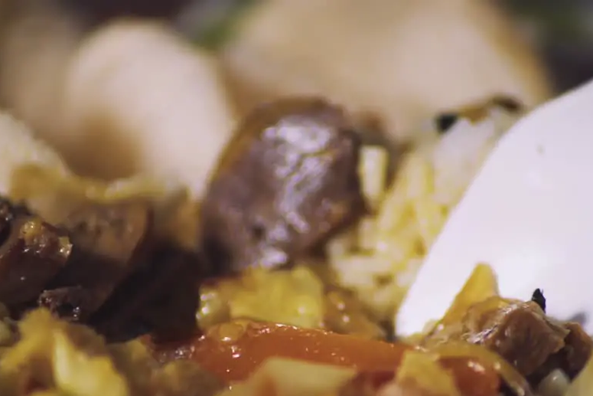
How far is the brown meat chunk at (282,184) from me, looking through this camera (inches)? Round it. approximately 9 inches
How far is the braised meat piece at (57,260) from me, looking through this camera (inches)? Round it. approximately 7 inches
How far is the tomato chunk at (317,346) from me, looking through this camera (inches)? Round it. approximately 7 inches
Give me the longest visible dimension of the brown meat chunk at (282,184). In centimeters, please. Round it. approximately 4 centimeters
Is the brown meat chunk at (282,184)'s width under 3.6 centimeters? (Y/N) Y
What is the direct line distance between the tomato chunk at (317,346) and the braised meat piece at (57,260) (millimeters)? approximately 41 millimeters
